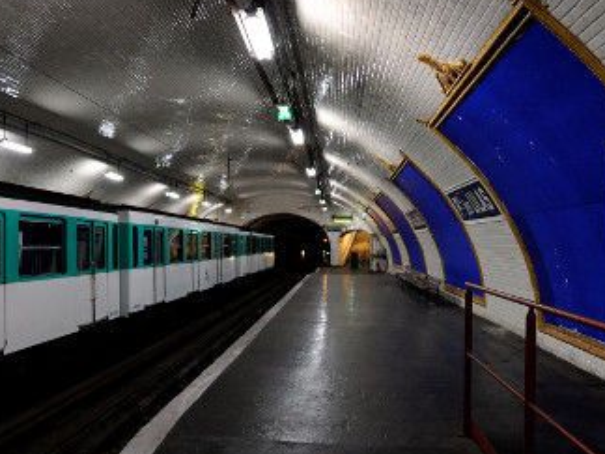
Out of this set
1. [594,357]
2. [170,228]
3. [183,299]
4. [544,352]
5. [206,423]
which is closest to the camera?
[206,423]

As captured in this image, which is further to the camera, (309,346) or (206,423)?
(309,346)

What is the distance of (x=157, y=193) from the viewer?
2656cm

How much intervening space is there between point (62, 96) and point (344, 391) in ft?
29.5

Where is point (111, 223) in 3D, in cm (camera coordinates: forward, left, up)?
(1067, 380, 7)

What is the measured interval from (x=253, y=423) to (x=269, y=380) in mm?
1566

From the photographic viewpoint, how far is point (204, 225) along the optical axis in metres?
18.5

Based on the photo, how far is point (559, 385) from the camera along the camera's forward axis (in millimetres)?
6646

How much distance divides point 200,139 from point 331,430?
13769 mm

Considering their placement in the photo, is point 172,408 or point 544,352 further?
point 544,352

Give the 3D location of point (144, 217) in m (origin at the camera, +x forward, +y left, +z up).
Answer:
(12.41, 3.63, 0.21)

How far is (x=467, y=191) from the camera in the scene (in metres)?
10.9

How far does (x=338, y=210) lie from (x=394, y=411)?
35.7 meters

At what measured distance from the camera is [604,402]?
5.95 metres

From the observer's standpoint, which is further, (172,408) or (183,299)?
(183,299)

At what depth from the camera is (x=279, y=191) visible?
1387 inches

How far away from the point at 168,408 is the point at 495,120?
5335 mm

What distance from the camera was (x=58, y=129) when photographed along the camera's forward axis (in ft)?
46.5

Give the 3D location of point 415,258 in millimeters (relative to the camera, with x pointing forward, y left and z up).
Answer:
(23919, -4664, -1332)

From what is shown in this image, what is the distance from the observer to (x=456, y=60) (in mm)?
7313

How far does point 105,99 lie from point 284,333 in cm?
658

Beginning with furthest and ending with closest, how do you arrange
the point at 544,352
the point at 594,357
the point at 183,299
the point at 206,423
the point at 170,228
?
1. the point at 183,299
2. the point at 170,228
3. the point at 544,352
4. the point at 594,357
5. the point at 206,423

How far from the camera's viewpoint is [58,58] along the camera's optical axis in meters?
9.33
